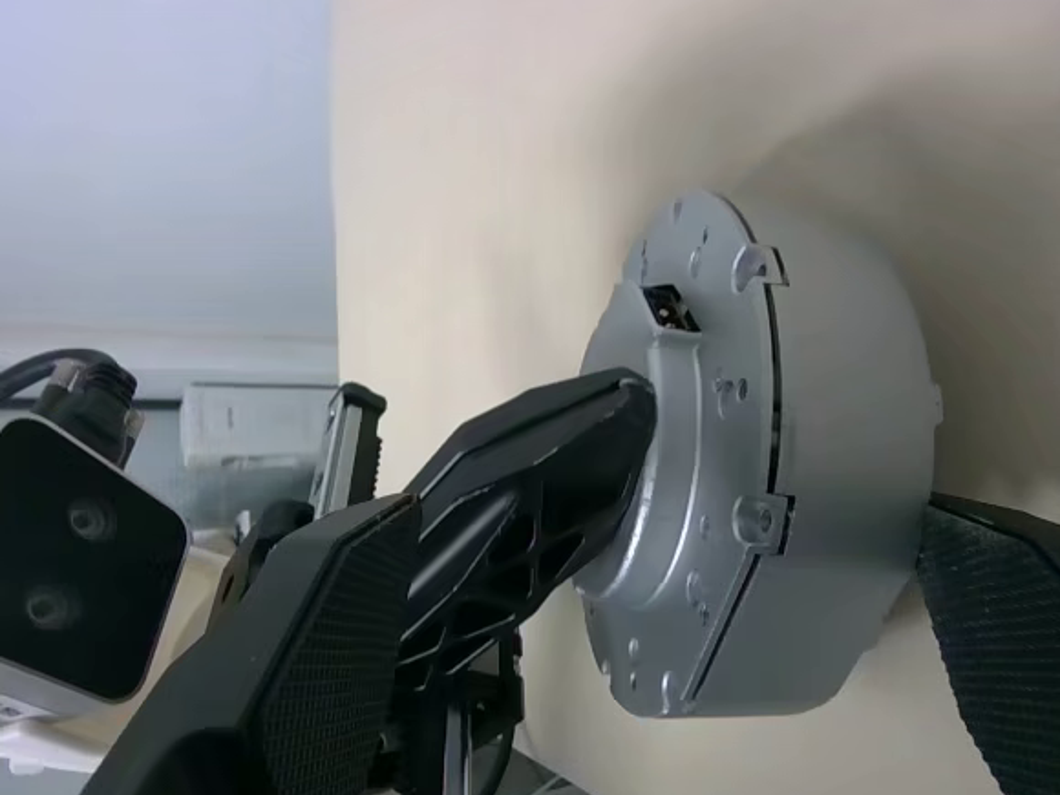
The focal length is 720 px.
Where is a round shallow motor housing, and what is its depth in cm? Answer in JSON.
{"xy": [753, 572], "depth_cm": 9.2}
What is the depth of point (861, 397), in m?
0.09
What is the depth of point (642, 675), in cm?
11.7
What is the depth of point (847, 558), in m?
0.09
